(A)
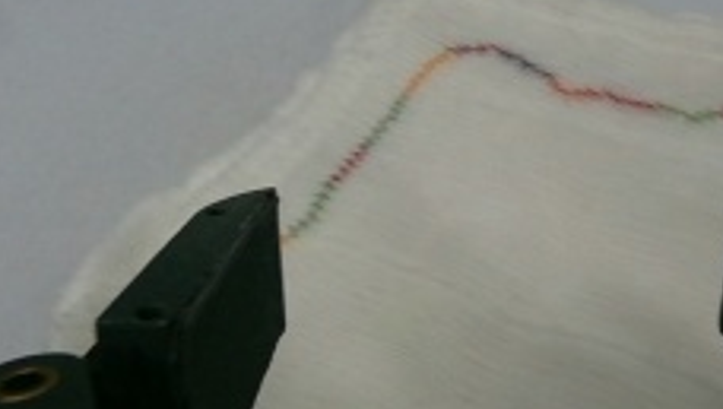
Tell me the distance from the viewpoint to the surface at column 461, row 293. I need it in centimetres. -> approximately 13.2 centimeters
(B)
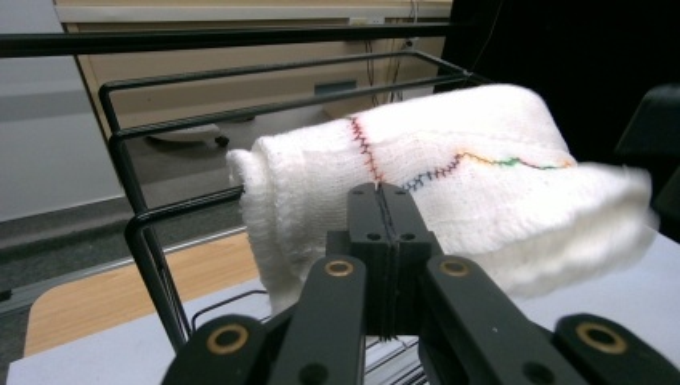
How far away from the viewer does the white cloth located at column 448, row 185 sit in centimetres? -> approximately 12.0 centimeters
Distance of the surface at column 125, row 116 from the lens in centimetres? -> approximately 118.8 centimeters
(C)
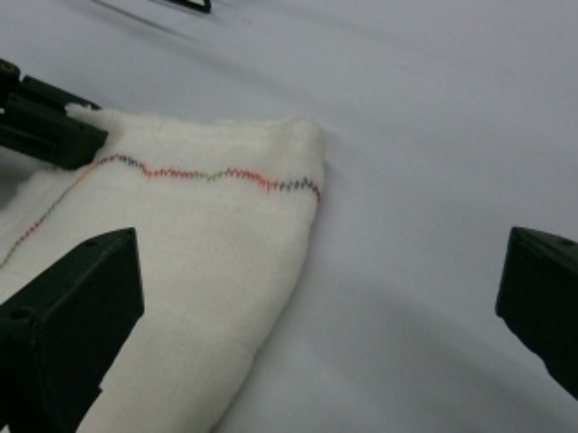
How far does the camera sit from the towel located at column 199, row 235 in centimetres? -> approximately 14.4 centimeters
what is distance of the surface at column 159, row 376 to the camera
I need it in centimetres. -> approximately 11.6 centimeters
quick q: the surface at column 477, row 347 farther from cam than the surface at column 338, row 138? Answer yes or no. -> no
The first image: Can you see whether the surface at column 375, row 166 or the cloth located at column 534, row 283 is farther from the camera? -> the surface at column 375, row 166
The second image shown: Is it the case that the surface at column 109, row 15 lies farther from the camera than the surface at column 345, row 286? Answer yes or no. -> yes
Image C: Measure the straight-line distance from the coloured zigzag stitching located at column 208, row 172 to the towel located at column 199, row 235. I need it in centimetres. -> approximately 3.1 centimeters
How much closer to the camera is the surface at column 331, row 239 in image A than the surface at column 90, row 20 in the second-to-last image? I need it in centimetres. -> 81.8 centimeters
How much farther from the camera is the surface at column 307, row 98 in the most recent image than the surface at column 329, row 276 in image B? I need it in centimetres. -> 13.2 centimeters
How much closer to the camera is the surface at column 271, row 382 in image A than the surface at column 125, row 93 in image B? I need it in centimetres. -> 102.1 centimeters
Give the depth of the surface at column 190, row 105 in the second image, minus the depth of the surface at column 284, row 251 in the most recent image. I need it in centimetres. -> 114.6 centimeters
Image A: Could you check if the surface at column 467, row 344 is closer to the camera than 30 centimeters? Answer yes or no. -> yes
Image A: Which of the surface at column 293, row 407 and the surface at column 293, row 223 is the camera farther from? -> the surface at column 293, row 223
